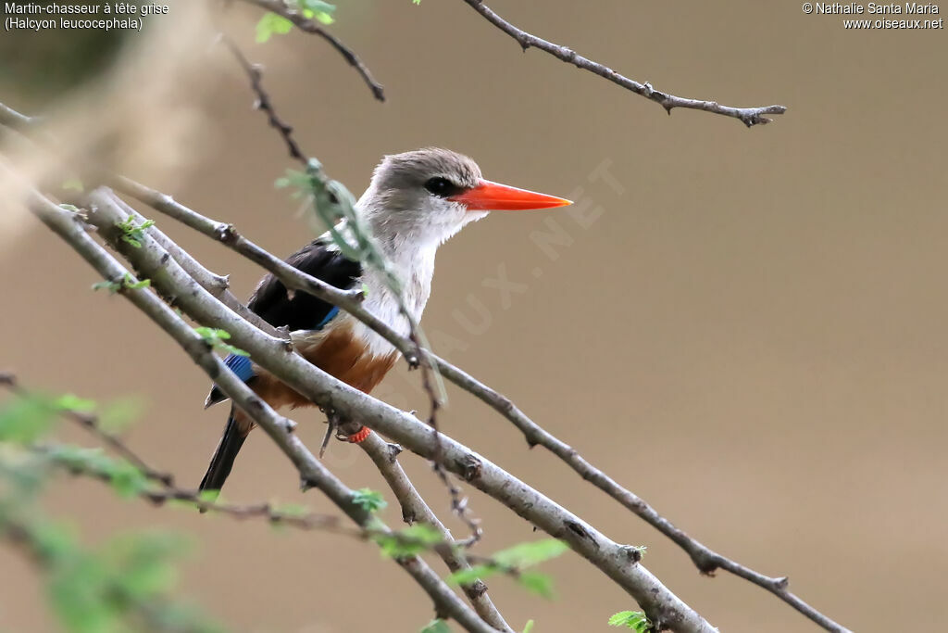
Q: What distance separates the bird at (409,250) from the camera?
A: 63.6 centimetres
